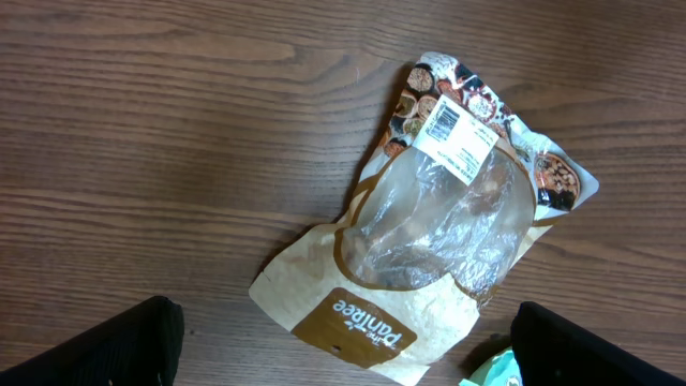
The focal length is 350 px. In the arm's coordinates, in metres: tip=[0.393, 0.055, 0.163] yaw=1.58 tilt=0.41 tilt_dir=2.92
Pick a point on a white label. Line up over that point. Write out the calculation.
White label: pixel (456, 139)
Spot straight below the gripper: (320, 226)
Gap right in the picture: about 0.082 m
Gap up in the picture: about 0.061 m
Picture right, in the arm's axes = (cos(yaw), sin(yaw)) = (cos(1.58), sin(1.58)) = (-0.009, 1.000)
Picture up, in the arm's axes = (-sin(yaw), cos(yaw)) = (-1.000, -0.009)
Move = gap right * picture right + gap up * picture up = 0.082 * (-0.009, 1.000) + 0.061 * (-1.000, -0.009) = (-0.062, 0.081) m
New position = tip + move = (0.393, 0.055) + (-0.062, 0.081) = (0.331, 0.136) m
Length of the move = sqrt((-0.062)^2 + 0.081^2) = 0.102 m
Already lined up (within 0.02 m)? 0.102 >= 0.02, so no
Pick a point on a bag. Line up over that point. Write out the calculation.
Bag: pixel (377, 287)
Spot straight below the gripper: (320, 226)
Gap right in the picture: about 0.036 m
Gap up in the picture: about -0.032 m
Picture right, in the arm's axes = (cos(yaw), sin(yaw)) = (cos(1.58), sin(1.58)) = (-0.009, 1.000)
Picture up, in the arm's axes = (-sin(yaw), cos(yaw)) = (-1.000, -0.009)
Move = gap right * picture right + gap up * picture up = 0.036 * (-0.009, 1.000) + (-0.032) * (-1.000, -0.009) = (0.032, 0.036) m
New position = tip + move = (0.393, 0.055) + (0.032, 0.036) = (0.425, 0.091) m
Length of the move = sqrt(0.032^2 + 0.036^2) = 0.048 m
Already lined up (within 0.02 m)? 0.048 >= 0.02, so no
